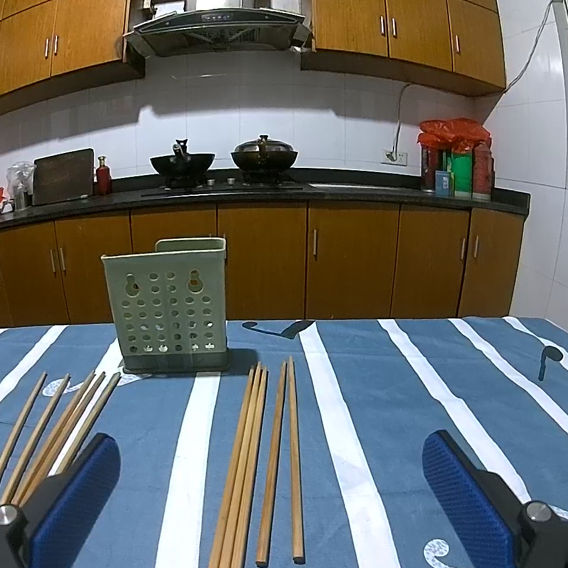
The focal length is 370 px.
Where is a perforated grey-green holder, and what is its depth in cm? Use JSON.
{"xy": [168, 295], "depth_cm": 38.2}
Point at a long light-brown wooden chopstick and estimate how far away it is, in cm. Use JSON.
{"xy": [25, 410], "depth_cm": 33.2}
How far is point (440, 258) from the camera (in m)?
1.61
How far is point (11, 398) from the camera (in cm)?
35.3
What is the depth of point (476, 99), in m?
1.72
